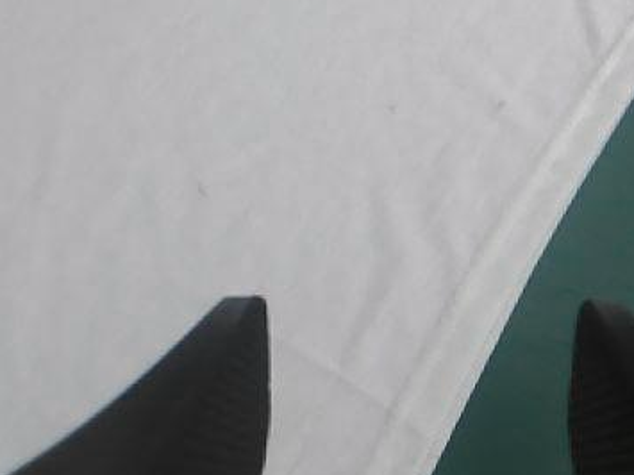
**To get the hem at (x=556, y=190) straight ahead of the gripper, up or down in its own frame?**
down

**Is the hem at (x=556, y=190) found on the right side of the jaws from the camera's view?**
yep

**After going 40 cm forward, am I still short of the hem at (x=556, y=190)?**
nope

